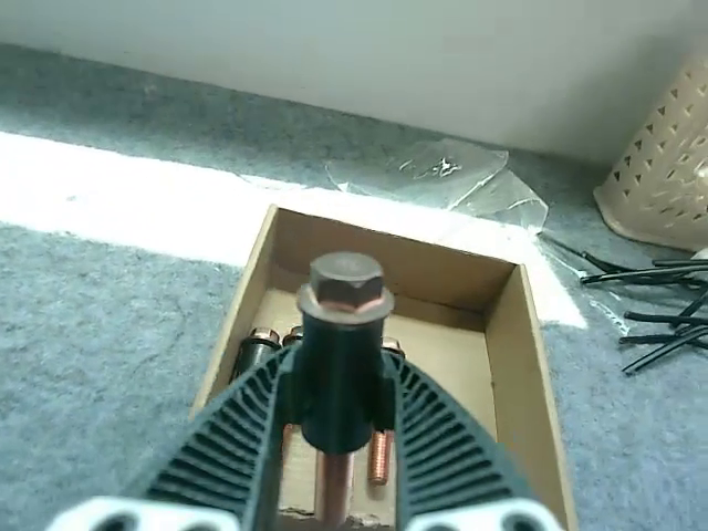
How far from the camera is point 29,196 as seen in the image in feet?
1.002

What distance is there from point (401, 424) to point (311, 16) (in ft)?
1.278

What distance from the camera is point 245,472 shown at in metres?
0.084

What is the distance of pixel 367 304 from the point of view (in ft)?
0.343

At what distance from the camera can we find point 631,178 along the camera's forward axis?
1.401ft

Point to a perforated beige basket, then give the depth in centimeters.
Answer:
(664,166), 39.3 centimeters

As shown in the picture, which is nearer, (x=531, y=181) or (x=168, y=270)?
(x=168, y=270)

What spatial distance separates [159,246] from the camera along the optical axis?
0.303m

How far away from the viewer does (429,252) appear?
29.2 cm

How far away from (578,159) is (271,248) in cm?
36.7

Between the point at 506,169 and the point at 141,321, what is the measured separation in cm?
27.9

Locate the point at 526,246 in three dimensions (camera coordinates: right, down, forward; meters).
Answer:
(0.125, -0.016, 0.391)

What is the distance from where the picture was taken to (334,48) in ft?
1.390

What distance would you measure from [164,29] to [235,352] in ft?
1.023

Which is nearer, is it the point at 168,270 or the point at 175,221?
the point at 168,270

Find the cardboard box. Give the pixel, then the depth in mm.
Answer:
[519, 332], 271 mm

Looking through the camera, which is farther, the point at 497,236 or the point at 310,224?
the point at 497,236

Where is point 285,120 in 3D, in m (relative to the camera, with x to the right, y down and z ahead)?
(-0.070, -0.127, 0.434)

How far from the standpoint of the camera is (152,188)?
33.6cm
